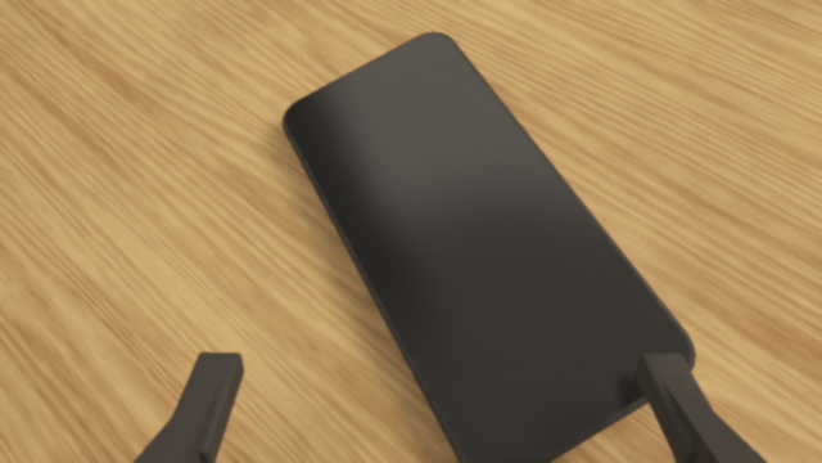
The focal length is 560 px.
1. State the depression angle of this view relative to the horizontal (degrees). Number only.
64
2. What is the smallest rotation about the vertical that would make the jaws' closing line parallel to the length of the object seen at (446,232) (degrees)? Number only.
62
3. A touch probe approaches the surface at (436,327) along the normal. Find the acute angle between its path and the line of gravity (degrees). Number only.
0
